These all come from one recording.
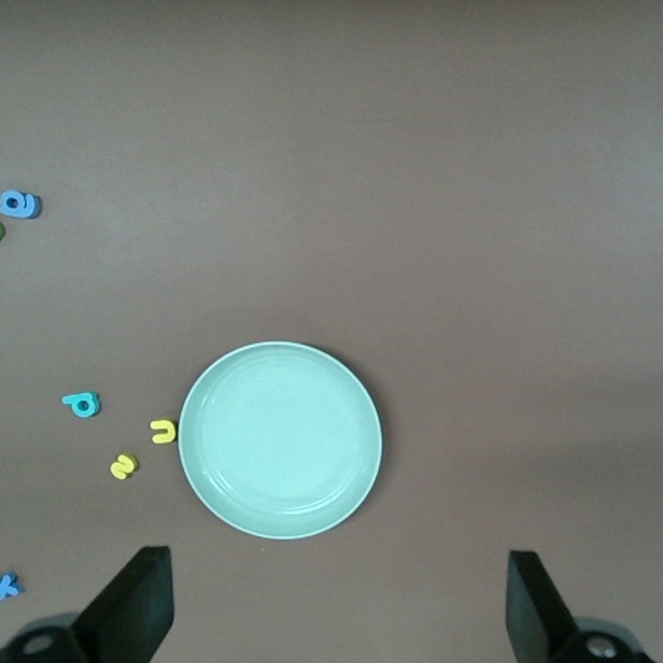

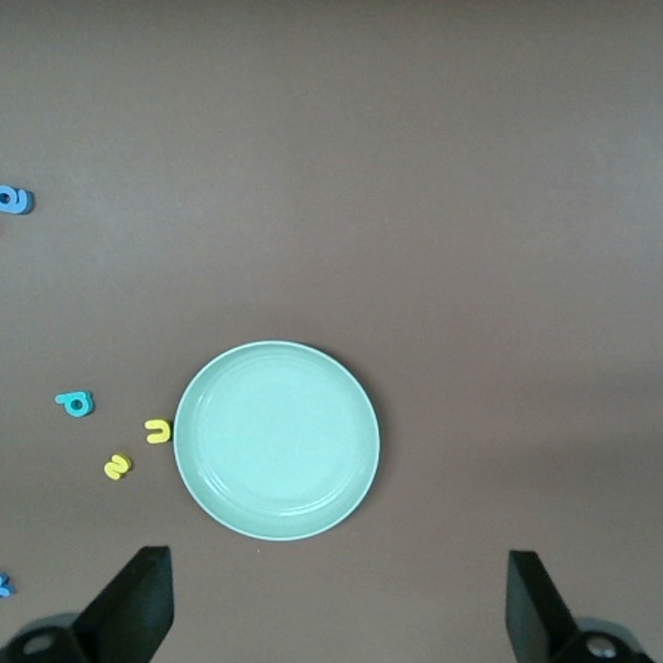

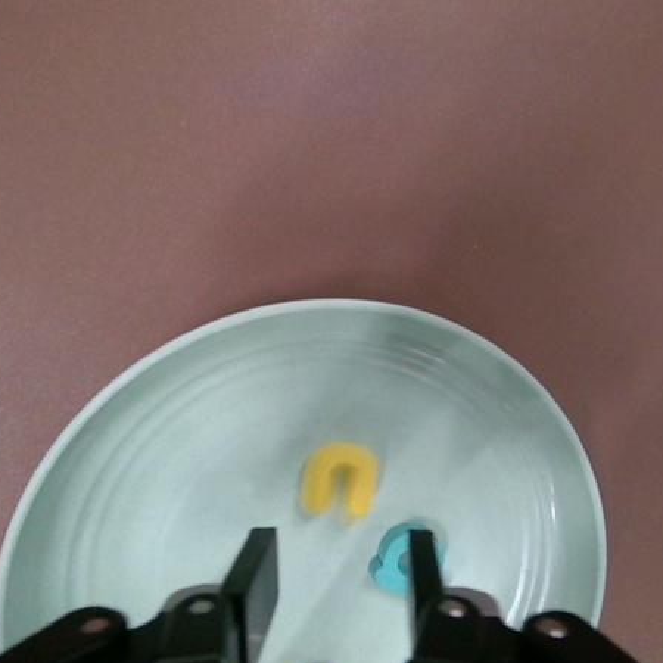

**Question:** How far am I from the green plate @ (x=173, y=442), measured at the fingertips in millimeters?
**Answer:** 70 mm

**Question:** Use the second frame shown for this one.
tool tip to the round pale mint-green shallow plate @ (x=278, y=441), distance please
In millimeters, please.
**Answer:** 414 mm

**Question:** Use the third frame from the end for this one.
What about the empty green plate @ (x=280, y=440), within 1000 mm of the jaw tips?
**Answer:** yes

